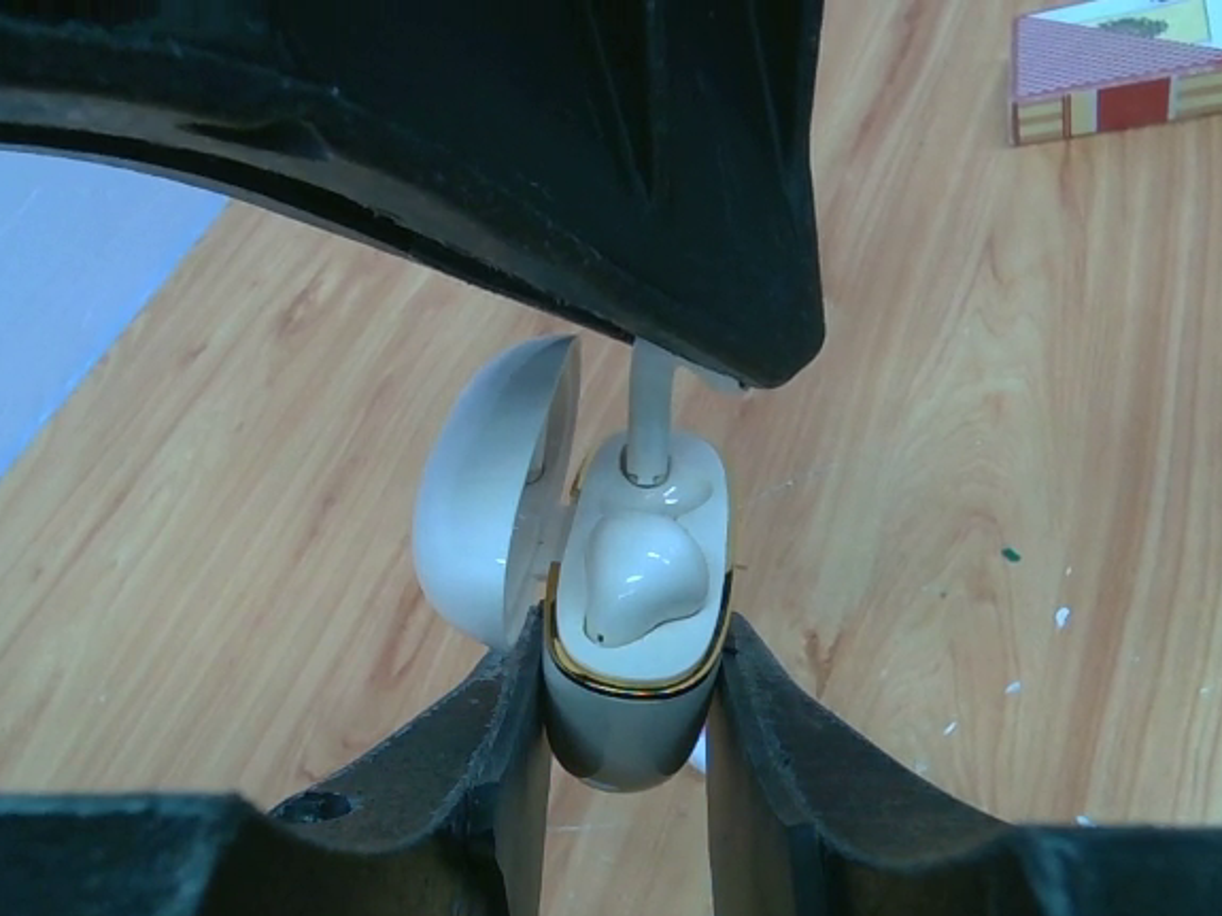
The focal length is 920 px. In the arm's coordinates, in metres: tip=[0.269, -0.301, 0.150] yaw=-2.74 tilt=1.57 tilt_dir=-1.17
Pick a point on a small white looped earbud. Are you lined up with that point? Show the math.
Small white looped earbud: at (645, 557)
Spot straight below the gripper: (637, 626)
Offset right in the picture ~ 0.017 m
Offset up in the picture ~ -0.017 m, after correcting for the viewing angle (in raw pixels, the point is above the landing spot)
Picture right, in the arm's axes = (cos(yaw), sin(yaw)) = (cos(-2.74), sin(-2.74)) = (-0.920, -0.391)
Picture up, in the arm's axes = (-sin(yaw), cos(yaw)) = (0.391, -0.920)
Move = offset right * picture right + offset up * picture up = 0.017 * (-0.920, -0.391) + (-0.017) * (0.391, -0.920) = (-0.022, 0.009) m
New position = tip + move = (0.269, -0.301) + (-0.022, 0.009) = (0.247, -0.292) m
Distance to move = sqrt((-0.022)**2 + 0.009**2) = 0.024 m
Lined up (within 0.02 m)? 0.024 >= 0.02, so no
